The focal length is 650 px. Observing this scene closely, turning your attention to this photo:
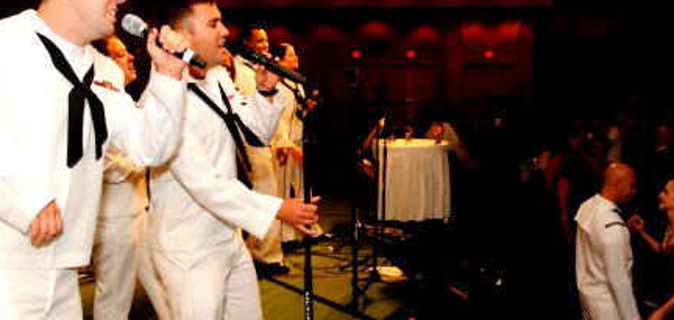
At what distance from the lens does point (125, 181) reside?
12.4ft

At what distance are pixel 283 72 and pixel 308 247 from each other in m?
0.71

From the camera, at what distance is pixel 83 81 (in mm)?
1884

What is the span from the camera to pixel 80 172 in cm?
188

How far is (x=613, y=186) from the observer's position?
363cm

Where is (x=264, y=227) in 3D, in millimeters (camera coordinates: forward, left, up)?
(2564, 285, -265)

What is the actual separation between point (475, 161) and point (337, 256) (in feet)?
13.9

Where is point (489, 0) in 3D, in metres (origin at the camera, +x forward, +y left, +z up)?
(13.35, -3.18, 3.32)

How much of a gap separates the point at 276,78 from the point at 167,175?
2.10 feet

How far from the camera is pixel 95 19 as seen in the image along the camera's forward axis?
6.17 ft

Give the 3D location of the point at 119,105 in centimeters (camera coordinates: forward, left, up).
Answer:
(209, 69, 17)

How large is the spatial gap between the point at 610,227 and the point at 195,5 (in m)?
2.44

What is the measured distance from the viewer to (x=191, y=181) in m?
2.54

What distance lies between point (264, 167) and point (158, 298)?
98.8 inches

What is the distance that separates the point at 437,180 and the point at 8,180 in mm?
6689

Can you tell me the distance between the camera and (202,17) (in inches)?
103

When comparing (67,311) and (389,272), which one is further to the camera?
(389,272)

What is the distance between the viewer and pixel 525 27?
13.7 metres

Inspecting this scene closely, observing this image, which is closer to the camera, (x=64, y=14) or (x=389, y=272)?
(x=64, y=14)

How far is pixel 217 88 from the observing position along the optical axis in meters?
2.77

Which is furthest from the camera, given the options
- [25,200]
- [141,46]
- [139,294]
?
[141,46]

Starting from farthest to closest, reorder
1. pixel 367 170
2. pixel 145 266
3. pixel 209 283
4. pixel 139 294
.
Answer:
pixel 367 170 > pixel 139 294 > pixel 145 266 > pixel 209 283

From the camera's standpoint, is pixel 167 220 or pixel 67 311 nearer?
pixel 67 311
